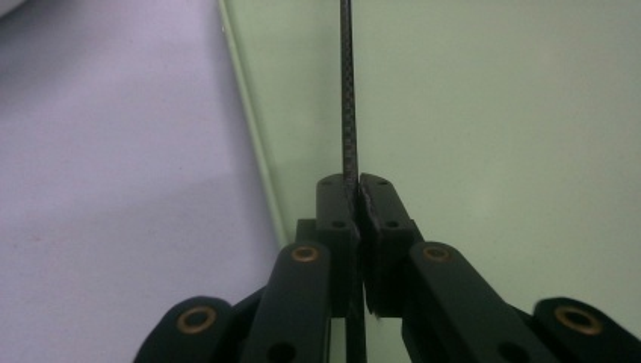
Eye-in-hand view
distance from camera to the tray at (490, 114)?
~18.0 cm.
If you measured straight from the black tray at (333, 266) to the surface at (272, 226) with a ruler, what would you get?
Black tray not visible.
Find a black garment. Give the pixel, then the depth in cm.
No black garment visible.
